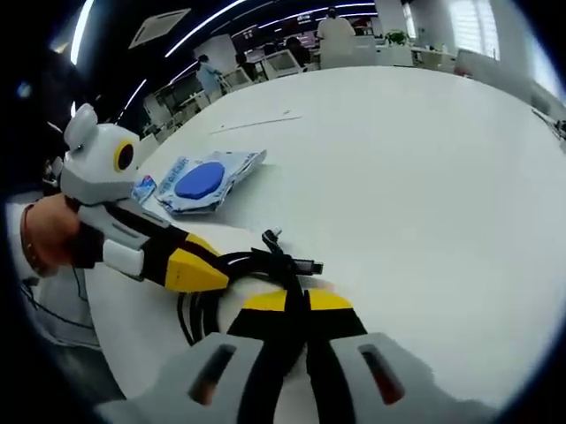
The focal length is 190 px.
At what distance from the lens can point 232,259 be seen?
0.481 ft

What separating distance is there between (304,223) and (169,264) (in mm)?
118

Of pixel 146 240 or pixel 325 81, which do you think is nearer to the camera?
pixel 146 240

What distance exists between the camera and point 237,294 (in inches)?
5.46

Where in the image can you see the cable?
[264, 264]

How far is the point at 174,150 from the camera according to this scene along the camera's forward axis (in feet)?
1.63

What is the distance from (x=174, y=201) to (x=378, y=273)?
274 mm

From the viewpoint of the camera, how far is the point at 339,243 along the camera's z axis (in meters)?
0.14

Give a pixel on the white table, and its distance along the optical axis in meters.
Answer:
(416,177), 0.161 meters

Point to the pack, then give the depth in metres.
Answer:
[202,181], 0.246 metres

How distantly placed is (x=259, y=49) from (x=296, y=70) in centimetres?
127.8

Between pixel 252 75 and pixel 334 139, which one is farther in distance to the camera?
pixel 252 75

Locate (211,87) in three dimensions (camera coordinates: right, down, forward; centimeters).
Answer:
(-153.7, -226.4, 277.5)

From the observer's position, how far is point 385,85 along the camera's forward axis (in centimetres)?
37.1

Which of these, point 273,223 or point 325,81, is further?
point 325,81

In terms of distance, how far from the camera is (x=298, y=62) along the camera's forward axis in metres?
1.91

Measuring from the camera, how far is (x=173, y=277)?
102mm

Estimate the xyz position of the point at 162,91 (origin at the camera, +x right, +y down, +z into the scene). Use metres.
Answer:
(-3.801, -3.365, 3.635)

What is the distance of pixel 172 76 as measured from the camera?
3588 millimetres

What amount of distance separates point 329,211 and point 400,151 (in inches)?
4.85
